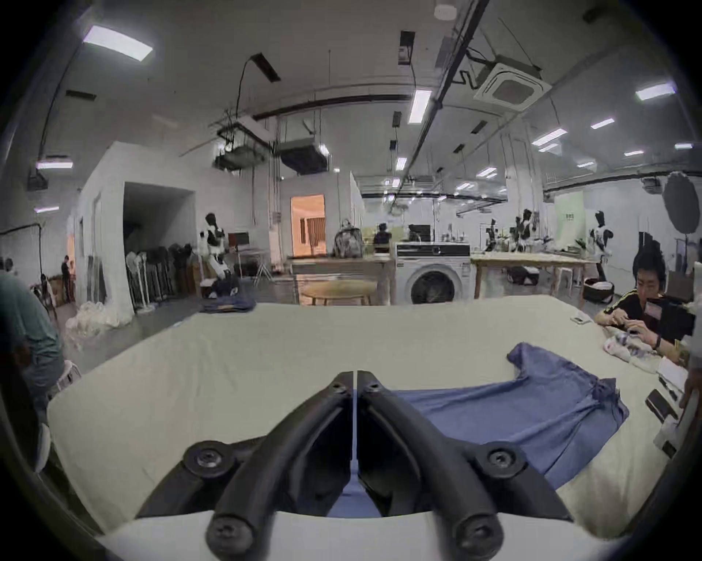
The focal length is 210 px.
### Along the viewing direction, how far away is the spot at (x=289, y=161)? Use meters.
around 4.868m

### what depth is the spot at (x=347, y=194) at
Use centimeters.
around 602.4cm

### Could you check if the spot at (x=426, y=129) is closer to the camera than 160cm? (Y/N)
N

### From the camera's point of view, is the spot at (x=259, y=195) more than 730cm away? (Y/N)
N

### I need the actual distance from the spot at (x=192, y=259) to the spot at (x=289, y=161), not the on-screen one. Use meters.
around 3.499m

